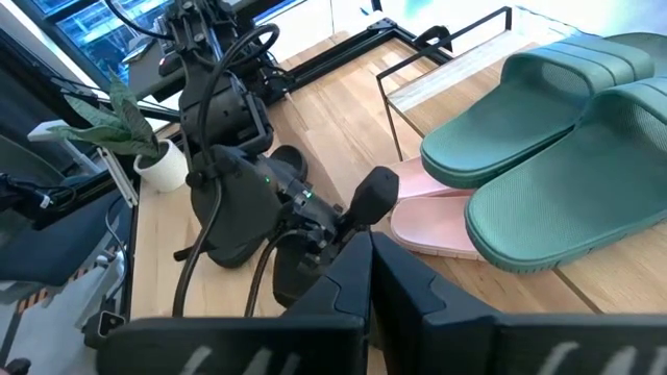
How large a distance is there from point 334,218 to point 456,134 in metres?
0.147

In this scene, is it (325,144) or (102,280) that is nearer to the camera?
(325,144)

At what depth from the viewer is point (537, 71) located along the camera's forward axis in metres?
0.346

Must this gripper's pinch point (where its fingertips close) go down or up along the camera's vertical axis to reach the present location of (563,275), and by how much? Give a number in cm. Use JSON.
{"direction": "down", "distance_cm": 4.8}

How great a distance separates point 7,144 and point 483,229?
6.334 feet

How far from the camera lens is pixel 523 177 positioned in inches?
11.03

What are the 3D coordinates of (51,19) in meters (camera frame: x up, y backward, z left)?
(1.439, -2.854, 2.454)

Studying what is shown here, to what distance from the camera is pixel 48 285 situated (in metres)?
1.271

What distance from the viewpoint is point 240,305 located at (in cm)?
50.3

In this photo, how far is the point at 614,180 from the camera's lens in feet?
0.814

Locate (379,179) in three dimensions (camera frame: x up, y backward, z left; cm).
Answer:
(0.8, -34.1, -4.1)

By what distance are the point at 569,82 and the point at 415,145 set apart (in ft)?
0.931

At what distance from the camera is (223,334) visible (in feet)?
0.114

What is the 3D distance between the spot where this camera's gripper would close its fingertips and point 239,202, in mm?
189

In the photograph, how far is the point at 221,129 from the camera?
0.983 ft

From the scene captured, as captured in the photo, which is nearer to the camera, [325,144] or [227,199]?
[227,199]

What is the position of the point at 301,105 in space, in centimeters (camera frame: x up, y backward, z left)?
(19.2, -78.9, 8.7)

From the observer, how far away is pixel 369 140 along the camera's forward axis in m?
0.642

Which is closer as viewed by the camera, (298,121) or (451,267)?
(451,267)

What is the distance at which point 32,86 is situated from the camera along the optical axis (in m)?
0.626

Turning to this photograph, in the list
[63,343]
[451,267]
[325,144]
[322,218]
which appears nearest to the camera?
[322,218]

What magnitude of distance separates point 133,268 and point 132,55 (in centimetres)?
94.4

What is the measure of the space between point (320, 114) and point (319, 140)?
0.282 feet

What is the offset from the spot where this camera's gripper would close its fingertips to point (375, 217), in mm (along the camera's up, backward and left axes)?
(-9, -205, -24)

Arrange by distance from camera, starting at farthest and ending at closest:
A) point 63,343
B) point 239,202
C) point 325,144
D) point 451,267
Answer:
point 63,343, point 325,144, point 451,267, point 239,202

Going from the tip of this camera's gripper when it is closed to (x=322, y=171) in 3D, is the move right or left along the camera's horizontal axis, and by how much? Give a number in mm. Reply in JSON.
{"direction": "left", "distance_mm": 41}

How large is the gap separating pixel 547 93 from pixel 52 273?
1.626m
